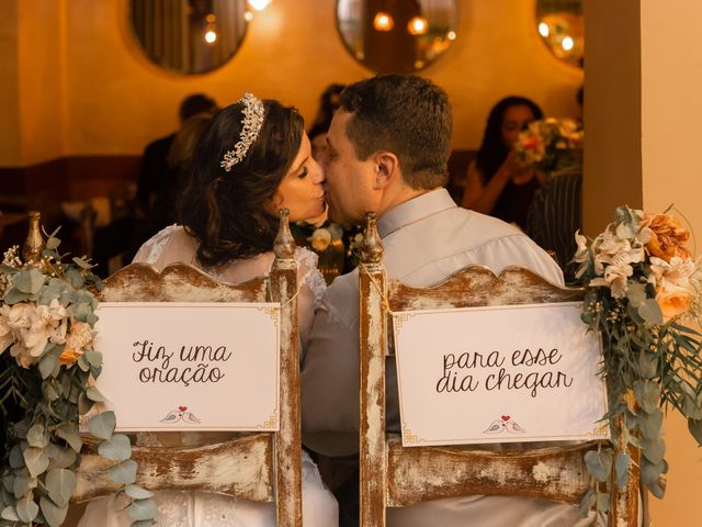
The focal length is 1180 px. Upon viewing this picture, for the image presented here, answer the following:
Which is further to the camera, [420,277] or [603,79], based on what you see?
[603,79]

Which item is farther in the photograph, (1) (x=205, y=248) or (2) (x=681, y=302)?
(1) (x=205, y=248)

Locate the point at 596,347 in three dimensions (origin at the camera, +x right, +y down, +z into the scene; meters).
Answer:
(0.46, 0.16, 2.19)

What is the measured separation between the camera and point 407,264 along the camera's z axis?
96.7 inches

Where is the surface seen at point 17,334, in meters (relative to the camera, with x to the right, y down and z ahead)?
(-0.59, 0.13, 2.09)

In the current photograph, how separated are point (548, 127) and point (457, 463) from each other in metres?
3.94

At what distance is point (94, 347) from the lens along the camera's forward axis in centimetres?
215

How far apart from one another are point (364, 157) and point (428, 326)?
0.62 metres

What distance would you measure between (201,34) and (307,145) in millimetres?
6436

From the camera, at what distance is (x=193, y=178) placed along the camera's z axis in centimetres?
291

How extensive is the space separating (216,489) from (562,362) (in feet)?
2.24

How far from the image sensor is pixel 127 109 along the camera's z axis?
9.10m

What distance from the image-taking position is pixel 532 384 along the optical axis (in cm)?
218

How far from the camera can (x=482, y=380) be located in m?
2.17

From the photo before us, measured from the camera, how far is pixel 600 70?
3445 mm

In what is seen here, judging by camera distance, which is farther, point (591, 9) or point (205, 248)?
point (591, 9)

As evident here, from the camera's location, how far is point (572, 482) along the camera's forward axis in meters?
2.22

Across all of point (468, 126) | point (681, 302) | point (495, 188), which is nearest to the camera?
point (681, 302)

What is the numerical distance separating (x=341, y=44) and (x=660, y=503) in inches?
256

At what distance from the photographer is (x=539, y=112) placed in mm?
6539

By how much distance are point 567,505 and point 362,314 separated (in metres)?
0.57

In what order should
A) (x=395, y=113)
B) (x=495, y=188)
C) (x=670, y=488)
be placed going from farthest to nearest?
(x=495, y=188)
(x=670, y=488)
(x=395, y=113)

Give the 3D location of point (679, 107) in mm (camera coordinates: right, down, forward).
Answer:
(856, -407, 3066)
